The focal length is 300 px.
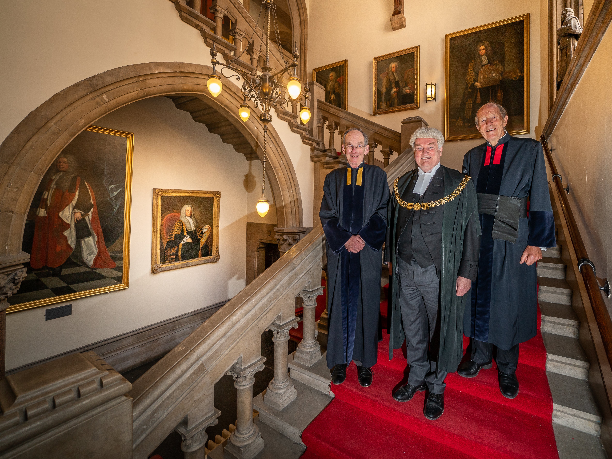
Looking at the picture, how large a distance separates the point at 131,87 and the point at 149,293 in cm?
394

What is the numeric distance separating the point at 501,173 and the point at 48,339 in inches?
255

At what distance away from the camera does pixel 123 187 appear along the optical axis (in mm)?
5611

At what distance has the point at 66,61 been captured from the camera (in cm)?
318

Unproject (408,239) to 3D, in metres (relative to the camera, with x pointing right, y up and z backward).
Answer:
(0.63, -0.06, -1.82)

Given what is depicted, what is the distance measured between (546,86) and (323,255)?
5263 mm

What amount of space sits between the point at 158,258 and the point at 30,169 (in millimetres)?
3373

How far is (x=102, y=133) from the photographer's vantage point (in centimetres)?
531

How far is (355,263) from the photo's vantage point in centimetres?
201

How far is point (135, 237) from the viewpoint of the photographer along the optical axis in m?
5.87

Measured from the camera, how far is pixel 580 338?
6.72 feet

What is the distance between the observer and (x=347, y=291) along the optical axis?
201 cm

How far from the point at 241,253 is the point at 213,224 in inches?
44.1

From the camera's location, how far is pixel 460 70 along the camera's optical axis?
20.4ft

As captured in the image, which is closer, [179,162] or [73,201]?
[73,201]

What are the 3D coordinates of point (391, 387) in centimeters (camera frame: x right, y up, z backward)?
(56, -103, -197)

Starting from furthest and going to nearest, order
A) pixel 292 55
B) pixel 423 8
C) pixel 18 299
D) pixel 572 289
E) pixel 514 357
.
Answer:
pixel 423 8 → pixel 18 299 → pixel 292 55 → pixel 572 289 → pixel 514 357

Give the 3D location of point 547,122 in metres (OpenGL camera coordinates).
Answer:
(3.30, 1.46, -3.99)

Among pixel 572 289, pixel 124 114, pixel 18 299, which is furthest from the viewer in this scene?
pixel 124 114

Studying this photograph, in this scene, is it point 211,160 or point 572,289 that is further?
point 211,160

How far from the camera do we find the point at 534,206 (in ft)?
5.73

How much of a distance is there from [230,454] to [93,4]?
4392 mm

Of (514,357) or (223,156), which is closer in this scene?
(514,357)
